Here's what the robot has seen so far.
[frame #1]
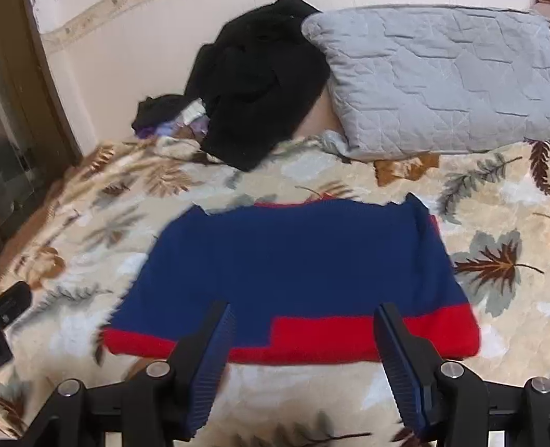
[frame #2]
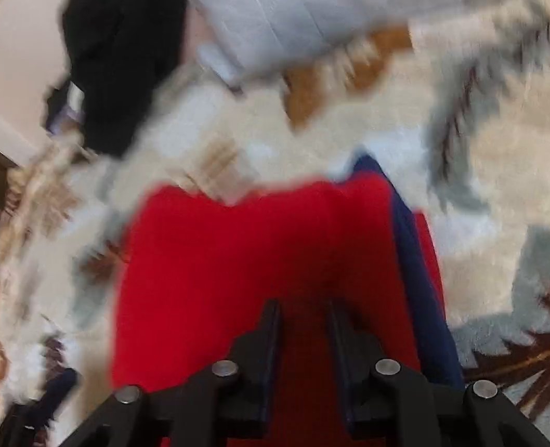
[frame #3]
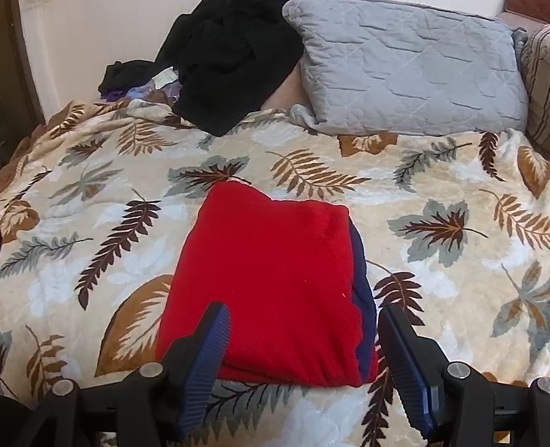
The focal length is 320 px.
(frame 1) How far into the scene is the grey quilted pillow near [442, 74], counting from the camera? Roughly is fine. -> 50 centimeters
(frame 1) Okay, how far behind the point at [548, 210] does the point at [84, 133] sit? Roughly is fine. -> 88 centimeters
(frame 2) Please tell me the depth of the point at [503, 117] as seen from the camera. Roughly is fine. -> 15 centimeters
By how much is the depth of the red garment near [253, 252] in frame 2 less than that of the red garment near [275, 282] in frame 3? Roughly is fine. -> 14 centimeters
